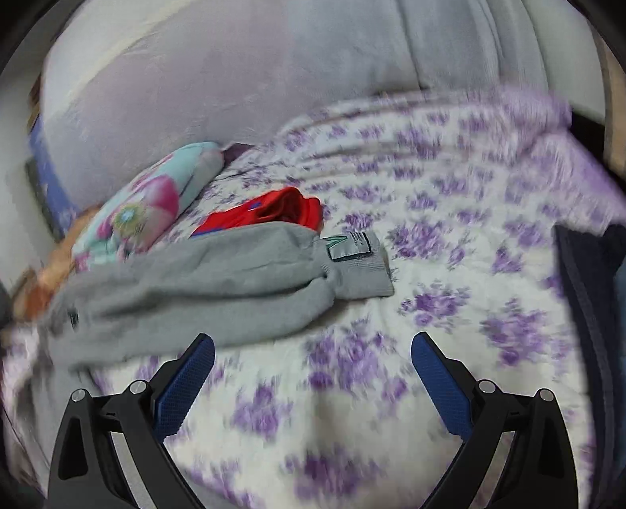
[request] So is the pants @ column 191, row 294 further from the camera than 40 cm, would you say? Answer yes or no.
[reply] no
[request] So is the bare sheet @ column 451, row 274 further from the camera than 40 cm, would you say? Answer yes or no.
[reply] no
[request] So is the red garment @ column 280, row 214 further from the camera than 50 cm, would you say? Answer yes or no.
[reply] no
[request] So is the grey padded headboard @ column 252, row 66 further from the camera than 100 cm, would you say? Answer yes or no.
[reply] no
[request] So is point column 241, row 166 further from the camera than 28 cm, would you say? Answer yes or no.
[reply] yes
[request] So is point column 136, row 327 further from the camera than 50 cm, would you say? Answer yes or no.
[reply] no
